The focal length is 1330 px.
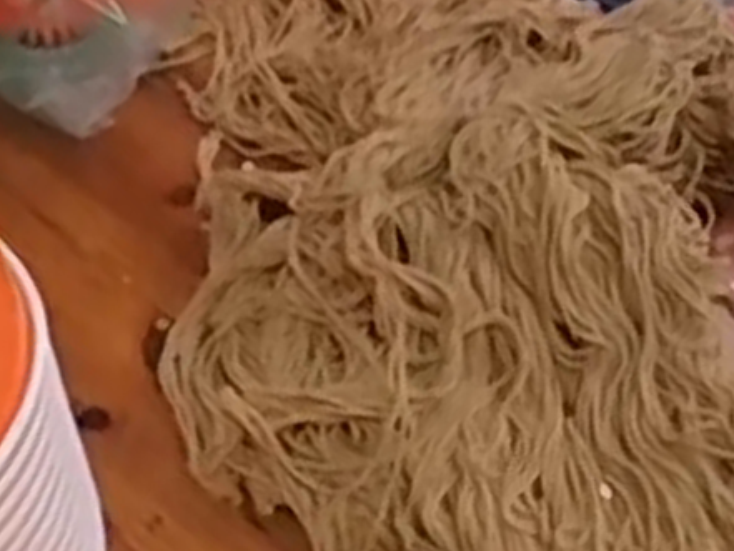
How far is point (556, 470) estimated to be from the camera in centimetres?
43.8

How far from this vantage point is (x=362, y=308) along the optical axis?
475mm

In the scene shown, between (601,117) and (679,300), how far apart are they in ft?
0.313

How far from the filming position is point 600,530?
1.385ft

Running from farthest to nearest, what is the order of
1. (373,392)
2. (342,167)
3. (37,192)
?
(37,192) → (342,167) → (373,392)

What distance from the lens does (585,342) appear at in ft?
1.513

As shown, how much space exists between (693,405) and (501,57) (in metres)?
0.190

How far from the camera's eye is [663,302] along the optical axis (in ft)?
1.536

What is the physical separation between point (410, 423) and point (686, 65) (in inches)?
8.59

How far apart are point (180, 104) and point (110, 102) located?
0.031 m

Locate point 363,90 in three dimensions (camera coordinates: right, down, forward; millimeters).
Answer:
(-1, -78, 580)

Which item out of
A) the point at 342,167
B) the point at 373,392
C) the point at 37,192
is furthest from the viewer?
the point at 37,192

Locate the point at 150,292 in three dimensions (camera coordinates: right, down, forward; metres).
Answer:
(-0.083, 0.007, 0.528)

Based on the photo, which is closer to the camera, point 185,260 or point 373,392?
point 373,392

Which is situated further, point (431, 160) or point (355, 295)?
point (431, 160)

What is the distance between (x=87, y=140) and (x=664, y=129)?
249 millimetres

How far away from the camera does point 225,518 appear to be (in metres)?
0.450

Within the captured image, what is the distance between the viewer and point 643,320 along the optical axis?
0.467m

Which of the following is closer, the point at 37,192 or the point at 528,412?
the point at 528,412

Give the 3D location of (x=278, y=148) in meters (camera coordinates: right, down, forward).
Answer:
(-0.037, -0.054, 0.588)

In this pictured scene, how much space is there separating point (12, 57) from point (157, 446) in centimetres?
23.0

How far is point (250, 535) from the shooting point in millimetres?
445

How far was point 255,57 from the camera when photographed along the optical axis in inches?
24.61
